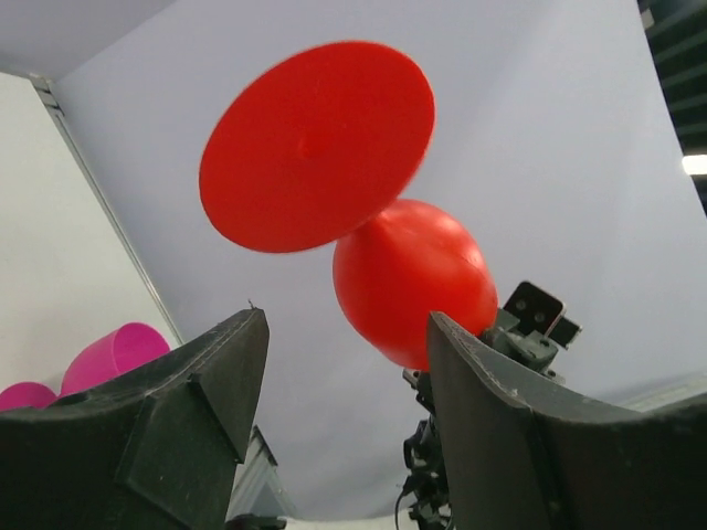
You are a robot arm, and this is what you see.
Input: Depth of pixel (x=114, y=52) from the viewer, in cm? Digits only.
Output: 74.5
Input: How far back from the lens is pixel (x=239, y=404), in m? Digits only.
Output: 0.116
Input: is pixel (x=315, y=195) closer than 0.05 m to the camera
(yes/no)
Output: no
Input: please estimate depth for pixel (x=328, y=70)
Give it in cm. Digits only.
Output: 11.8
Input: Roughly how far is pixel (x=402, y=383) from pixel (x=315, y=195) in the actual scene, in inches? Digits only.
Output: 29.4
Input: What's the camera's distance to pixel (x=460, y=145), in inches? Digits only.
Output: 28.7
